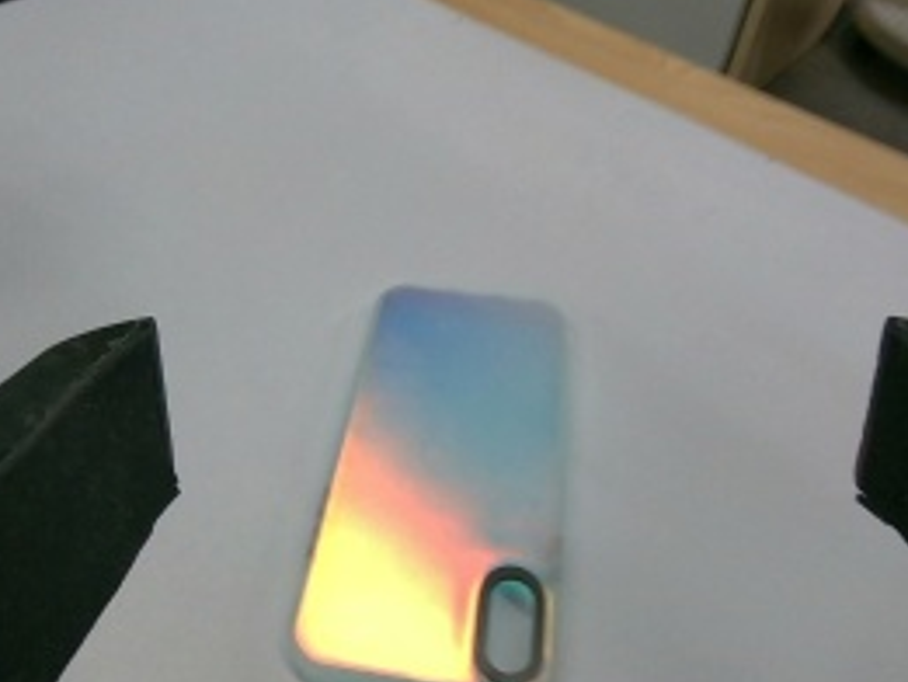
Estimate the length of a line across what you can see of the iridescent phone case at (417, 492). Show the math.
True size ≈ 7.4 cm
Edges: (332, 482), (560, 511)
Size in the image = √((560 - 332)² + (511 - 482)²) = 230 px
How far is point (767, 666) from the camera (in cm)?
21.4
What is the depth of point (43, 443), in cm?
6.7
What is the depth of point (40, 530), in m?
0.067
